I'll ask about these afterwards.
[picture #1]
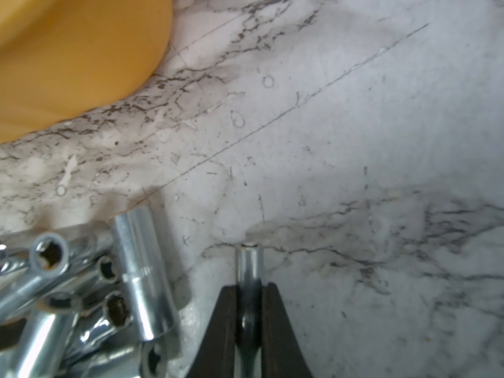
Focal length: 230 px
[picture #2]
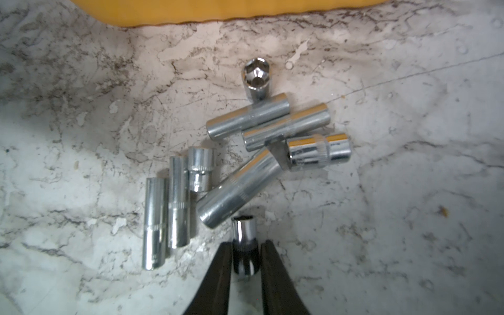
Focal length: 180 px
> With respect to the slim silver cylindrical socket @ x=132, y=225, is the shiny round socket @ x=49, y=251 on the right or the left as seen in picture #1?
left
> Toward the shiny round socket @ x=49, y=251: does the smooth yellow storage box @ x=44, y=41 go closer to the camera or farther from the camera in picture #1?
farther
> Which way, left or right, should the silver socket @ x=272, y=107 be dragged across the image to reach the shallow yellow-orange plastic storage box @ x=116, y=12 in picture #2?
left
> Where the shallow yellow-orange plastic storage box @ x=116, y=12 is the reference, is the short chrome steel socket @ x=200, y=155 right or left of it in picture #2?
right
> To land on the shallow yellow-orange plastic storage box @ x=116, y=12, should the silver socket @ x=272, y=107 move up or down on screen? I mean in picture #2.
up
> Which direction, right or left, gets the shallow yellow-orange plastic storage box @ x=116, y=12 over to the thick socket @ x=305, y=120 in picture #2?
right
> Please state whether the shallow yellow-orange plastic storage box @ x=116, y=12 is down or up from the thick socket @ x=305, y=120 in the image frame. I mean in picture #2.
up
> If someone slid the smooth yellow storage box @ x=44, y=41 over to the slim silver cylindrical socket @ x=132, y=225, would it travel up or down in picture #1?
down
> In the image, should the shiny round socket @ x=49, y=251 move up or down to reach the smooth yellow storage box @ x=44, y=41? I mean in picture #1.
up
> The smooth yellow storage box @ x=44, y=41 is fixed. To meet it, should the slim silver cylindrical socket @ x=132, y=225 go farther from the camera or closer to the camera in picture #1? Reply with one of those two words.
closer
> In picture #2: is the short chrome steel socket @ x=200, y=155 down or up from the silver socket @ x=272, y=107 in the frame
down
